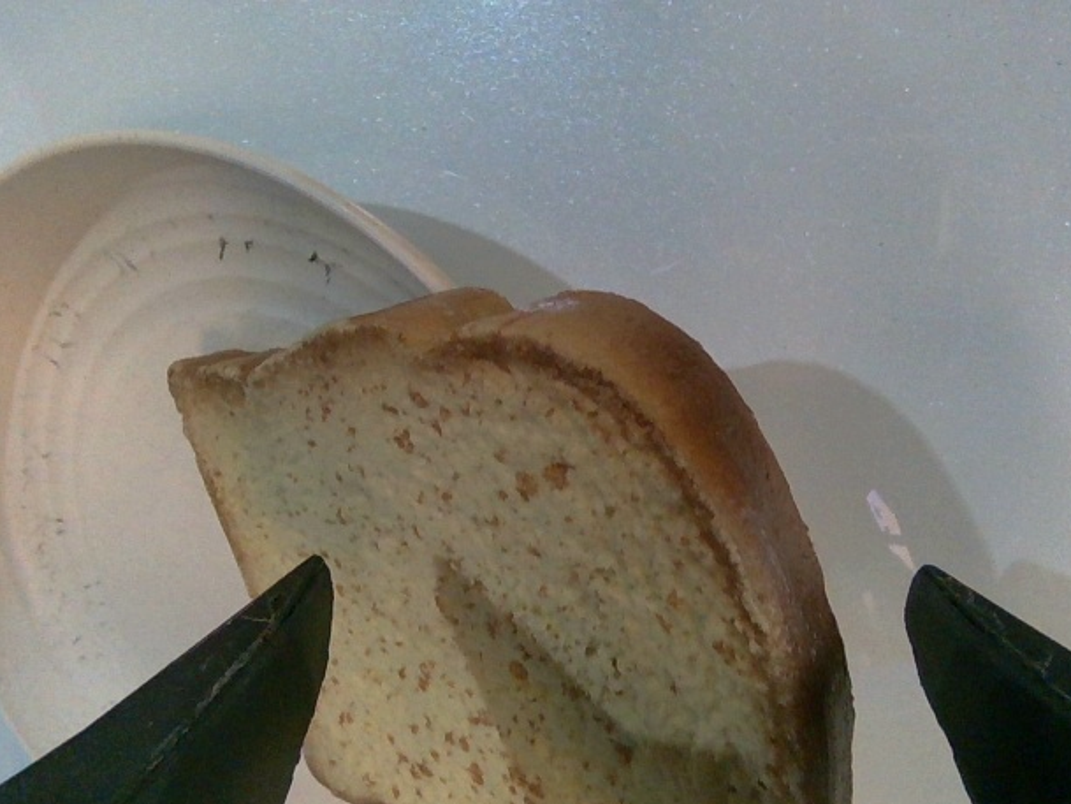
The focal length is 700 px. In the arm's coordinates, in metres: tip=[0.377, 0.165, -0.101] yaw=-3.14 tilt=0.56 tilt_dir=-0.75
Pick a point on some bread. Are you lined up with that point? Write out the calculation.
Bread: pixel (524, 562)
Going straight down, the gripper lands at: (615, 587)
Gap right in the picture ≈ -0.012 m
Gap up in the picture ≈ 0.003 m
Picture right, in the arm's axes = (cos(yaw), sin(yaw)) = (cos(-3.14), sin(-3.14)) = (-1.000, -0.002)
Picture up, in the arm's axes = (-sin(yaw), cos(yaw)) = (0.002, -1.000)
Move = gap right × picture right + gap up × picture up = -0.012 × (-1.000, -0.002) + 0.003 × (0.002, -1.000) = (0.012, -0.003) m
New position = tip + move = (0.377, 0.165) + (0.012, -0.003) = (0.389, 0.162) m
Length of the move = √(0.012² + (-0.003)²) = 0.012 m
Lined up (within 0.02 m)? 0.012 < 0.02, so yes
